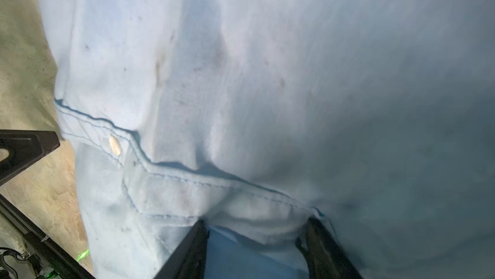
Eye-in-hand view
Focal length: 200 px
in the cam frame, jaws up or down toward the fabric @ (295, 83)

Up.

Say the move that gets the fingers lined up with the small pale button. (in centimeters) No need to be exact. Don't use digits.

Seven centimetres left / three centimetres up.

Which way must you shift to be aligned with the fabric: left or right?

Right.

